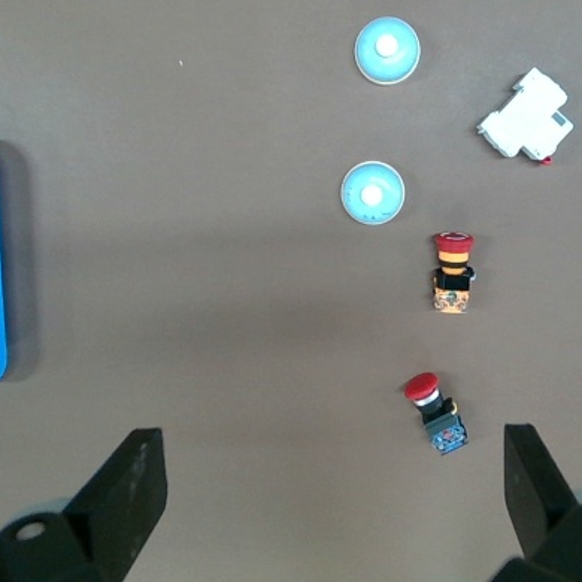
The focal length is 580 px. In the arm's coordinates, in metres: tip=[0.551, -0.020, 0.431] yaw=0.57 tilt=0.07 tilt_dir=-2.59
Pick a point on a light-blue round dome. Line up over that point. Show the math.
Light-blue round dome: pixel (387, 44)
Spot straight below the gripper: (387, 236)
Gap right in the picture: about 0.002 m
Gap up in the picture: about 0.185 m
Picture right, in the arm's axes = (cos(yaw), sin(yaw)) = (cos(0.57), sin(0.57)) = (0.842, 0.540)
Picture up, in the arm's axes = (-sin(yaw), cos(yaw)) = (-0.540, 0.842)
Move = gap right * picture right + gap up * picture up = 0.002 * (0.842, 0.540) + 0.185 * (-0.540, 0.842) = (-0.098, 0.157) m
New position = tip + move = (0.551, -0.020) + (-0.098, 0.157) = (0.453, 0.137) m
Length of the move = sqrt((-0.098)^2 + 0.157^2) = 0.185 m
Lined up already (within 0.02 m)? 0.185 >= 0.02, so no
